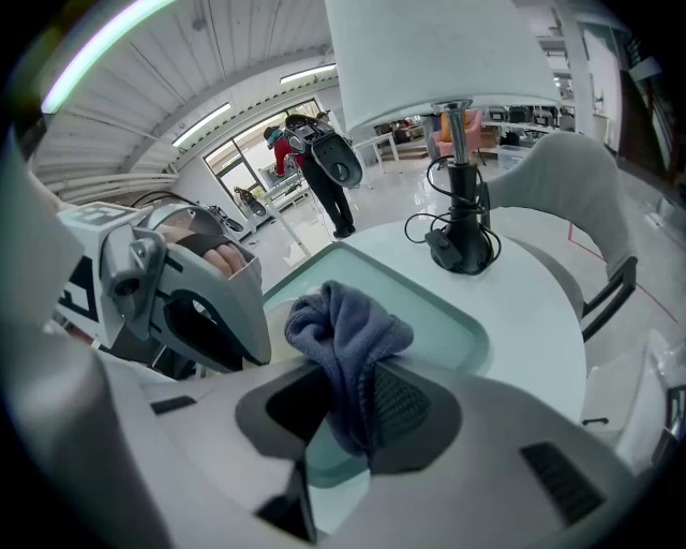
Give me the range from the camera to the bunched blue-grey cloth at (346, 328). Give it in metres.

0.098 m

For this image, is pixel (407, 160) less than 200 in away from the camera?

yes

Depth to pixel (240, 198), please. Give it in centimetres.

333.6 cm

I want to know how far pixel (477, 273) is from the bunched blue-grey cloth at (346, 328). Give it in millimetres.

197 mm

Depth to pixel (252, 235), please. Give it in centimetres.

380.2 cm

